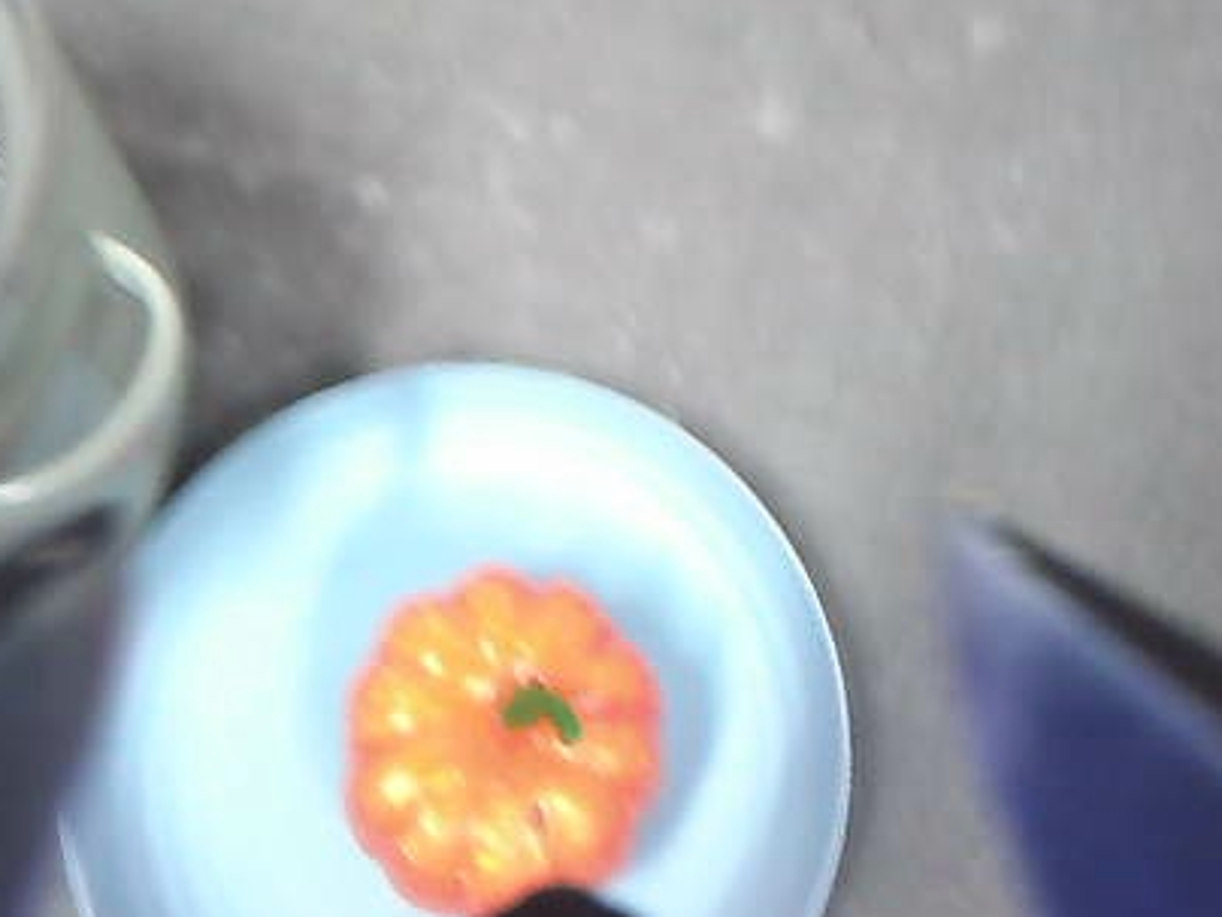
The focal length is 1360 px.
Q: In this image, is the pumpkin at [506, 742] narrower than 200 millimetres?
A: yes
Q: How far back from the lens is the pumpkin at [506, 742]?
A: 313 millimetres
